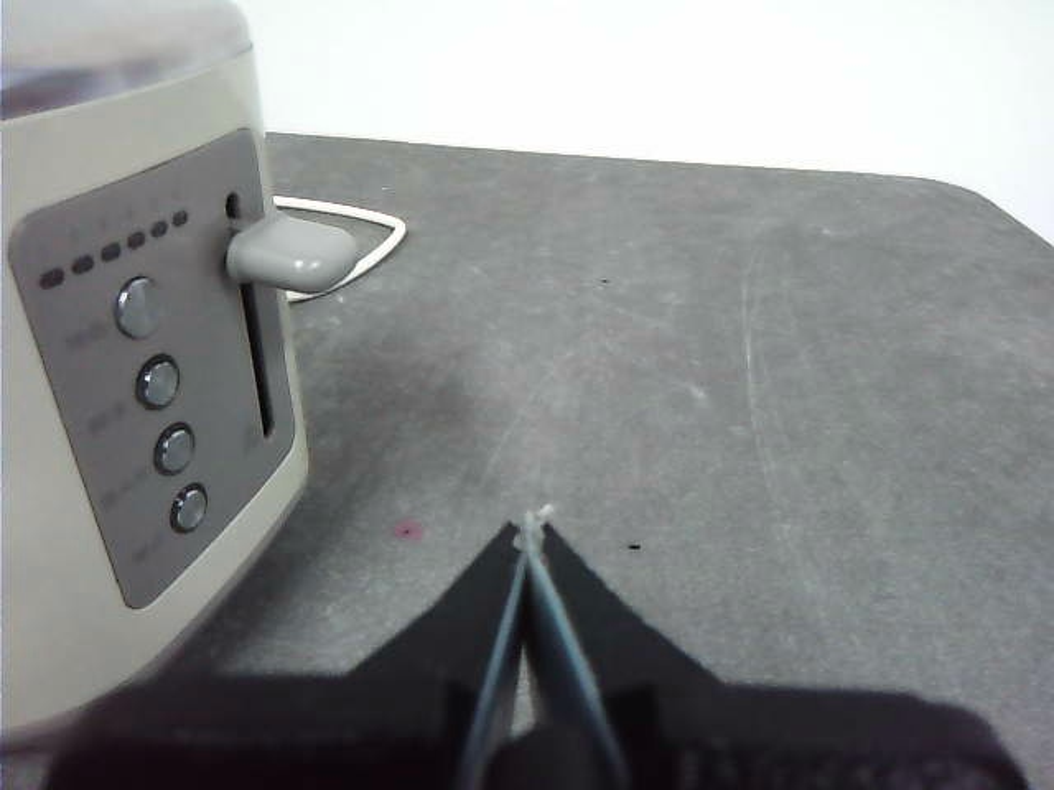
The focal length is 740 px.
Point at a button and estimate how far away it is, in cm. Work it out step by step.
Location: (137, 311)
Opposite edges: (138, 277), (138, 338)
Size in the image = 338 - 277 = 61 px
Physical size: about 1.4 cm
Depth = focal length * physical size / size in the image = 740 * 1.4 / 61 = 17.0 cm
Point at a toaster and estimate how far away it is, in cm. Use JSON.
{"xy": [155, 451], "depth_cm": 18.7}
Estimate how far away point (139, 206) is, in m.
0.165
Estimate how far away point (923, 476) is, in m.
0.339
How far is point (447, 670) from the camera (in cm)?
8.0
